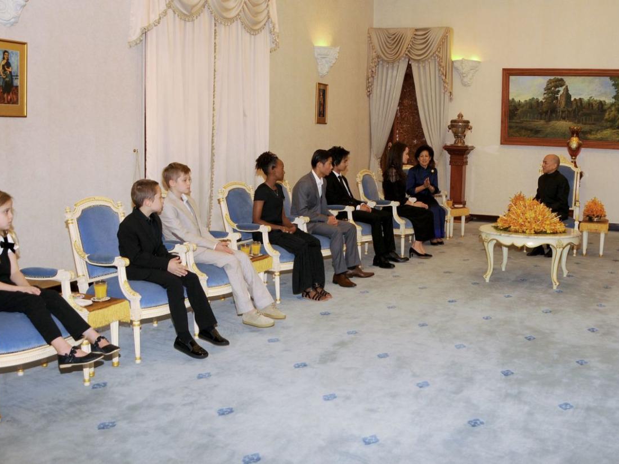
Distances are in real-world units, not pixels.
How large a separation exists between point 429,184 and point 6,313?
705 cm

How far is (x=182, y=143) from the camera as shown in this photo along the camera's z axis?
771 cm

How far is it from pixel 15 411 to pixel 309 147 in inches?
286

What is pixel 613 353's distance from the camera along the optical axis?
5727 mm

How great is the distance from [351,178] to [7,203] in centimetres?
886

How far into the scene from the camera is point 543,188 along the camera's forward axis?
32.4 feet

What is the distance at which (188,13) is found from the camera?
7.52 meters

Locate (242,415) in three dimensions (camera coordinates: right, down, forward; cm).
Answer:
(-41, 112, 441)

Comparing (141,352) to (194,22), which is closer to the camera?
(141,352)

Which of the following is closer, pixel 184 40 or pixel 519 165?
pixel 184 40

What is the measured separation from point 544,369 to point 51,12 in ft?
16.1

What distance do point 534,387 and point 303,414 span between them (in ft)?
5.43

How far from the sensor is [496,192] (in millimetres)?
13202

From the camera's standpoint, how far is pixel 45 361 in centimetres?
522

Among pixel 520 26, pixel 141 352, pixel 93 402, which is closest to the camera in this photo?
pixel 93 402

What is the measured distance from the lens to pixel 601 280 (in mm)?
8389

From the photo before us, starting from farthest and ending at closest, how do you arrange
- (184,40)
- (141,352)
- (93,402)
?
(184,40) → (141,352) → (93,402)

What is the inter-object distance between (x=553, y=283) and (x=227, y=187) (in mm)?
3711

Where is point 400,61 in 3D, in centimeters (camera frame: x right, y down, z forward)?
(167, -312, 1330)

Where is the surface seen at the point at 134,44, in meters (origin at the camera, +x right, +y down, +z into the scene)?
(-1.69, -1.81, 6.99)

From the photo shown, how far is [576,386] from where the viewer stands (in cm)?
500

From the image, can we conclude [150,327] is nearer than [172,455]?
No

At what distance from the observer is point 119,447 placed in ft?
12.9
